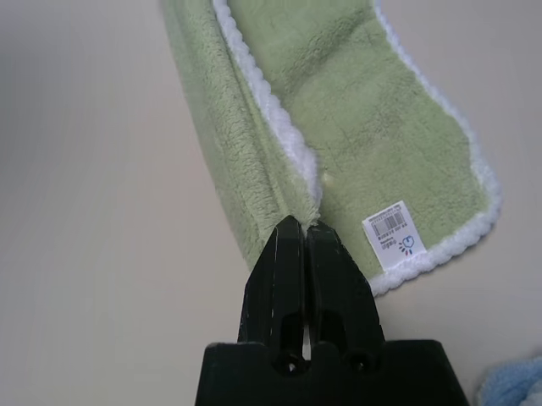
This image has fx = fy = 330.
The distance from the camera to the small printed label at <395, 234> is 6.8 inches.
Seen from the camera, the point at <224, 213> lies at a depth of 7.6 inches.
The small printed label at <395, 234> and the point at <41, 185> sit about 8.1 inches from each other.
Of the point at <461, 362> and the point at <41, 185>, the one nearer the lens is the point at <461, 362>.
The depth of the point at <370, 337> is 2.8 inches.
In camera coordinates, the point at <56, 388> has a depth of 6.4 inches.
